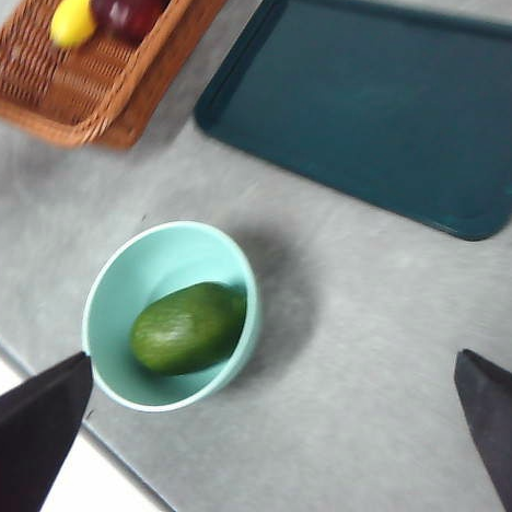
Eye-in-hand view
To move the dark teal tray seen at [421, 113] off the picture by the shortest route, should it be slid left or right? right
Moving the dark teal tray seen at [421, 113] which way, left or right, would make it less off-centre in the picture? left
